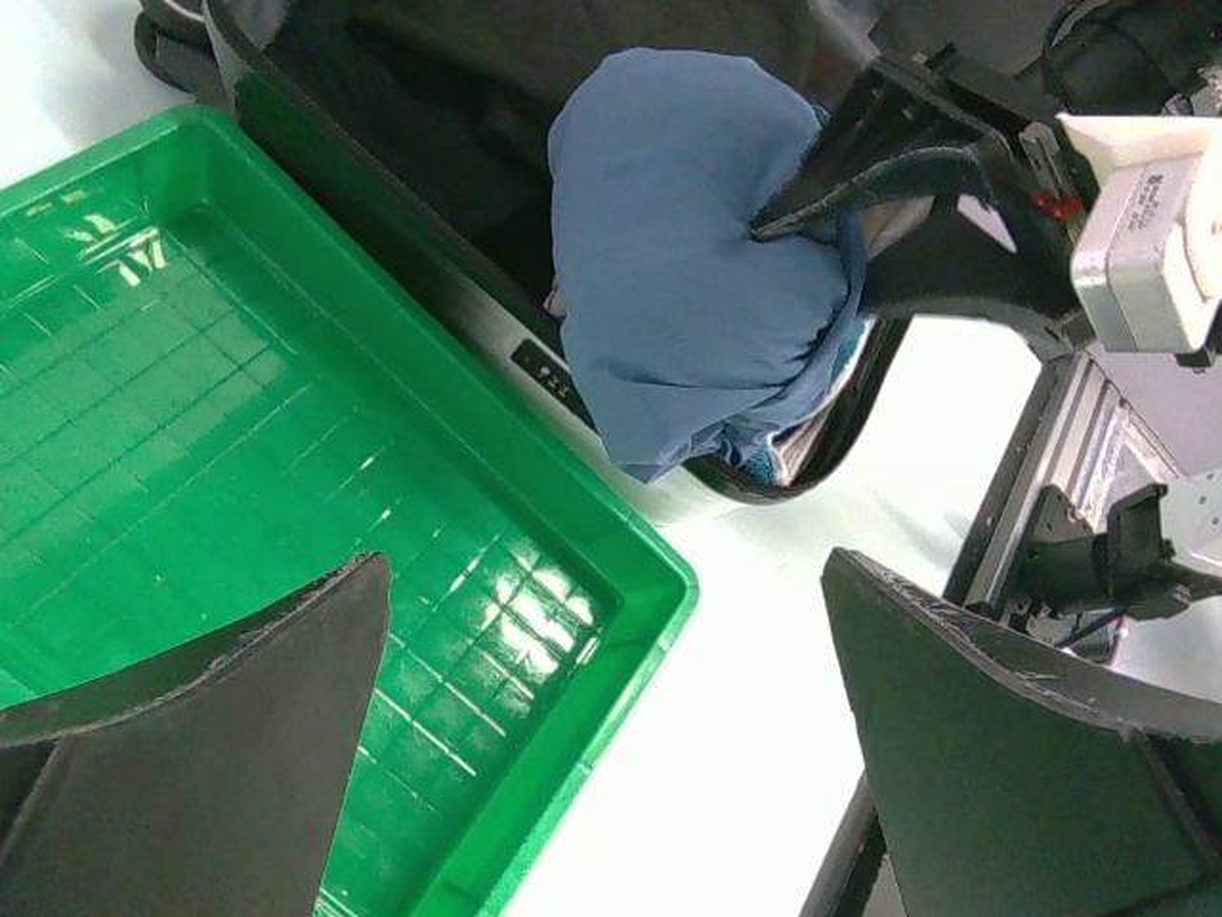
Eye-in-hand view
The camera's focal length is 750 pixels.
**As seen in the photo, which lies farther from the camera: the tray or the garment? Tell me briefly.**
It's the tray.

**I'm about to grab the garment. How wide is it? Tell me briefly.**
Best guess: 13.4cm.

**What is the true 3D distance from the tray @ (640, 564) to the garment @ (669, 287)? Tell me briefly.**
~17.7cm

